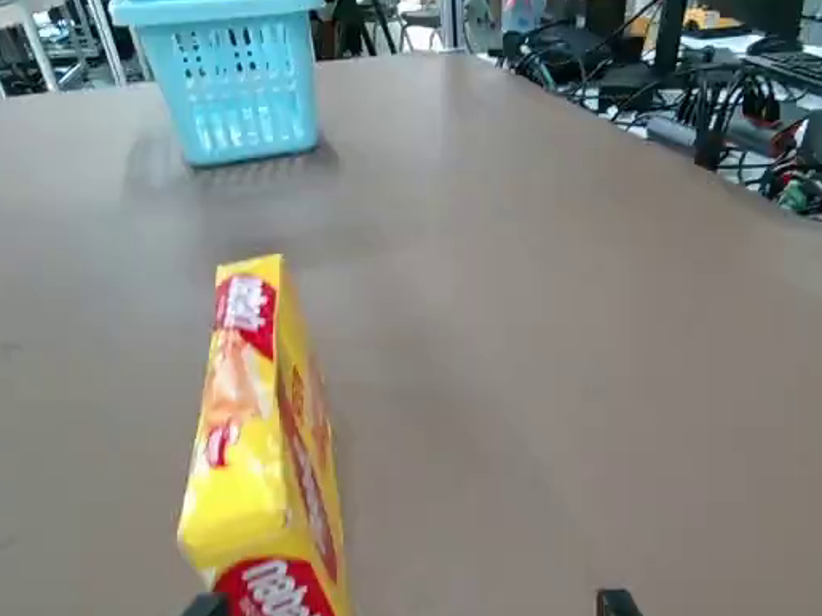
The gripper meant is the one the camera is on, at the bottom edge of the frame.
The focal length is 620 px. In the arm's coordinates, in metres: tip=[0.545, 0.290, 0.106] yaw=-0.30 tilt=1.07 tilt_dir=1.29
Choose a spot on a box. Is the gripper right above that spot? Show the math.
Box: at (262, 473)
Where the gripper would land: below the picture
Error right in the picture ≈ -0.055 m
Error up in the picture ≈ 0.054 m
Picture right, in the arm's axes = (cos(yaw), sin(yaw)) = (cos(-0.30), sin(-0.30)) = (0.955, -0.296)
Picture up, in the arm's axes = (-sin(yaw), cos(yaw)) = (0.296, 0.955)
Move = error right · picture right + error up · picture up = -0.055 · (0.955, -0.296) + 0.054 · (0.296, 0.955) = (-0.037, 0.068) m
Target = tip + move = (0.545, 0.290) + (-0.037, 0.068) = (0.508, 0.358) m
Distance to move = √((-0.037)² + 0.068²) = 0.077 m
Lined up (within 0.02 m)? 0.077 ≥ 0.02, so no
